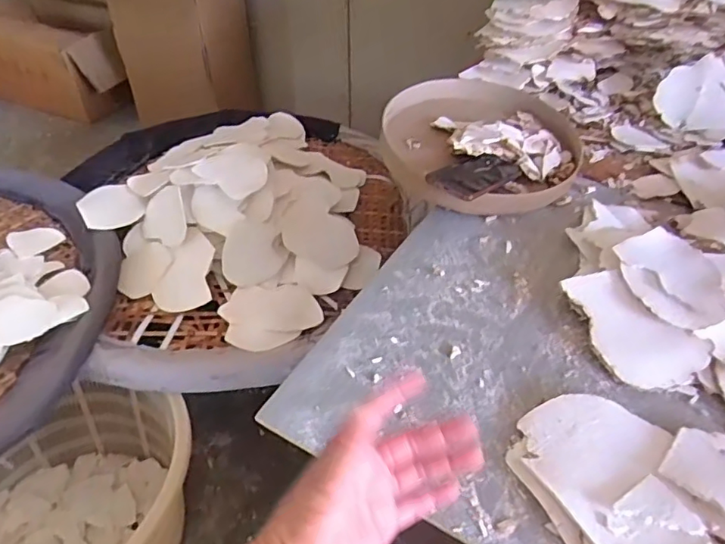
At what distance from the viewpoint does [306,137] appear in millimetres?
1433

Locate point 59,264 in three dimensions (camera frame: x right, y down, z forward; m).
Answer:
(-0.554, -0.015, 1.048)

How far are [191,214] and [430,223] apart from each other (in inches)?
20.17

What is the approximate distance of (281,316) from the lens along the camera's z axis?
0.988 metres

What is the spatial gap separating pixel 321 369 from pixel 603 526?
0.971 ft

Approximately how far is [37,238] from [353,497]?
0.981 metres

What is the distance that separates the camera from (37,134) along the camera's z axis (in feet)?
6.117

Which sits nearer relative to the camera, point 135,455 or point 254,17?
point 135,455

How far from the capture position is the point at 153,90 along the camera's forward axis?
1.811 meters

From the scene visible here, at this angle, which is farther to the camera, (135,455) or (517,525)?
(135,455)

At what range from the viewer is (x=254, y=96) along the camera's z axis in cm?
194.9

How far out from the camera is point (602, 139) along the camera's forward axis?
0.924m

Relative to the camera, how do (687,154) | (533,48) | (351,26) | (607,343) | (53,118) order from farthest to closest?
(53,118)
(351,26)
(533,48)
(687,154)
(607,343)

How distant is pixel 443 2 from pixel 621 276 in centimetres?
117.1

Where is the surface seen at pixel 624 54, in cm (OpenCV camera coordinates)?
(48.7, -40.3, 106.5)

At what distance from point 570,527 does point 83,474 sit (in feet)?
2.994

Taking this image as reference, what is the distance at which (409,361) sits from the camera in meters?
0.605

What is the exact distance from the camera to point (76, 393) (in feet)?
3.329

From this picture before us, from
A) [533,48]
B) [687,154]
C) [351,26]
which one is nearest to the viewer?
[687,154]

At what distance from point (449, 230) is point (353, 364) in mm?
250

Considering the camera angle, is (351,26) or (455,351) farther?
(351,26)

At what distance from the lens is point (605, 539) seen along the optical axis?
0.457 m

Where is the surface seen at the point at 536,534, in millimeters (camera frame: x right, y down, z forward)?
(146, 220, 481)
